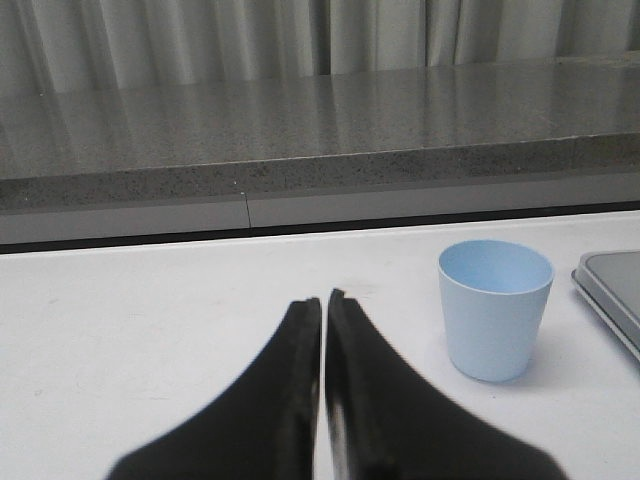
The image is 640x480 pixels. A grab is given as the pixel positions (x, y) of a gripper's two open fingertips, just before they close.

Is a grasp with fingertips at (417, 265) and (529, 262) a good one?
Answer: No

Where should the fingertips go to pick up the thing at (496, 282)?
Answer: [[427, 288], [560, 307]]

